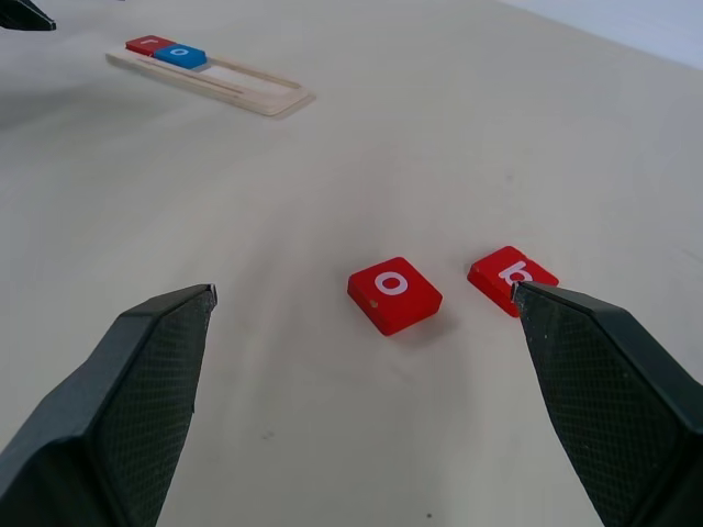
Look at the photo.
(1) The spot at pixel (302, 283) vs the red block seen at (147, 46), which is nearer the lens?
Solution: The spot at pixel (302, 283).
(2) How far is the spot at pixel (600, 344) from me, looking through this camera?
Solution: 7 cm.
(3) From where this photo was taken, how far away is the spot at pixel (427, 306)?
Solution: 18 cm.
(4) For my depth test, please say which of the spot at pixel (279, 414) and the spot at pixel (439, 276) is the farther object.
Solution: The spot at pixel (439, 276).
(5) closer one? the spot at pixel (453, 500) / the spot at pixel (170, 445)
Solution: The spot at pixel (170, 445).
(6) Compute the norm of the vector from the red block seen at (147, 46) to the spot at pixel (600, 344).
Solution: 41 cm.
